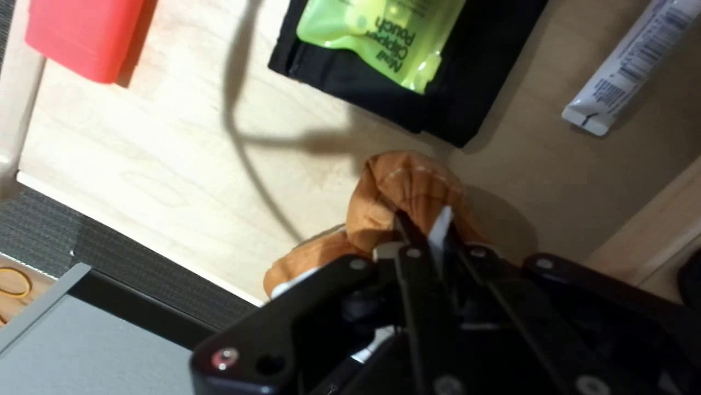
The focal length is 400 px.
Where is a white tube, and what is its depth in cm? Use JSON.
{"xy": [624, 72], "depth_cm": 17.4}
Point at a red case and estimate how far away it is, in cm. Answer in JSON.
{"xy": [85, 35], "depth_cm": 18.6}
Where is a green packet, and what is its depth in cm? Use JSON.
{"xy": [383, 38], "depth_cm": 16.5}
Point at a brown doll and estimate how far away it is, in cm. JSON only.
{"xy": [411, 181], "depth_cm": 16.3}
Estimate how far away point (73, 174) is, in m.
0.236
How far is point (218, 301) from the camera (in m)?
1.131
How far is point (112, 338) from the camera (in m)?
1.025
